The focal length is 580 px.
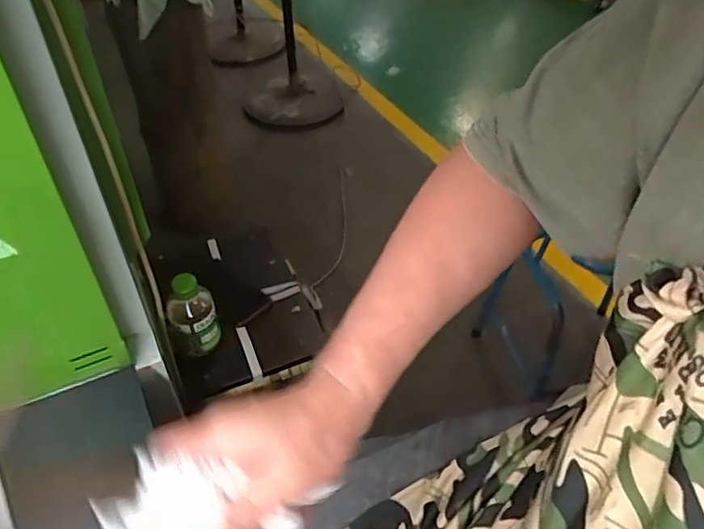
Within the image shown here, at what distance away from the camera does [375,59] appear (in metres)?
2.783

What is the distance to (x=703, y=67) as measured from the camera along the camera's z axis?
9.99 inches

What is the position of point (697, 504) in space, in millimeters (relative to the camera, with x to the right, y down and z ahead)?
(128, 89, 220)

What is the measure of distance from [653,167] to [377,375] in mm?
202

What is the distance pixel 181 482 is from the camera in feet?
1.098

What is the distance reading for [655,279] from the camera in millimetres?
238

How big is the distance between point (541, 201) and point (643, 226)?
4.37 inches

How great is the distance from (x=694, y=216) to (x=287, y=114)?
203.1cm

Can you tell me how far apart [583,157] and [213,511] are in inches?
11.77

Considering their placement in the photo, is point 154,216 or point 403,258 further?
point 154,216

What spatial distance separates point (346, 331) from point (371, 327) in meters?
0.020

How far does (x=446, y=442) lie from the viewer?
55.4cm

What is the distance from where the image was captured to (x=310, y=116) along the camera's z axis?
220.7cm

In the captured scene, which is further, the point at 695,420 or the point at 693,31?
the point at 693,31

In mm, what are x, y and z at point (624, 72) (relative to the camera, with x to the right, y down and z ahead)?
(143, -101, 305)

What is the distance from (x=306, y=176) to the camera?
2042 millimetres

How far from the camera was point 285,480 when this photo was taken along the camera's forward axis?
0.344m

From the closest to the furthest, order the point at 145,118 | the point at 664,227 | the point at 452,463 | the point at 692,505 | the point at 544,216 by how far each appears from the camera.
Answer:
1. the point at 692,505
2. the point at 664,227
3. the point at 544,216
4. the point at 452,463
5. the point at 145,118

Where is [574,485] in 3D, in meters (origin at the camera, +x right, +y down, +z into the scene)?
(0.114, 0.114, 0.305)

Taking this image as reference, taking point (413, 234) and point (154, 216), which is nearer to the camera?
point (413, 234)

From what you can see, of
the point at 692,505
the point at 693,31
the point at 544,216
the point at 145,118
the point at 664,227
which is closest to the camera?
the point at 692,505

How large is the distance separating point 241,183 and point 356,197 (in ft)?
1.523

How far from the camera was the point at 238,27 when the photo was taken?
2509mm
